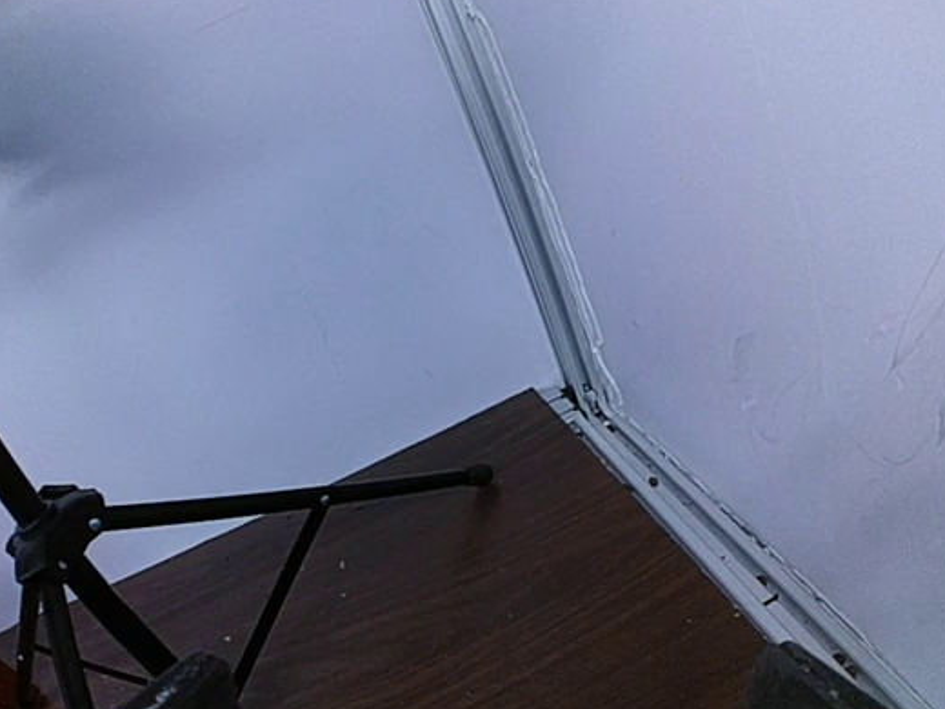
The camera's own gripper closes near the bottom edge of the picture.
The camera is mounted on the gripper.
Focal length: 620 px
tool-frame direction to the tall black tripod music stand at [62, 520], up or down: down
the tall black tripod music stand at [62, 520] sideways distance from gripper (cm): left 20.7
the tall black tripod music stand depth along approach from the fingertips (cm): 13.2
